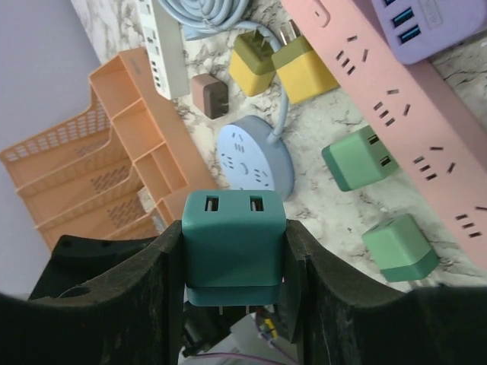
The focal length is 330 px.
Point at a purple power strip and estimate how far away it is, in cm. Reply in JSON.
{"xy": [424, 24], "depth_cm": 16.5}
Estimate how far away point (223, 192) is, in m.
0.142
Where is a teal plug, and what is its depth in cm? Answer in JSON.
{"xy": [233, 220], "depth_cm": 12.3}
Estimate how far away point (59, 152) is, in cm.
72.8
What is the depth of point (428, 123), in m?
0.187
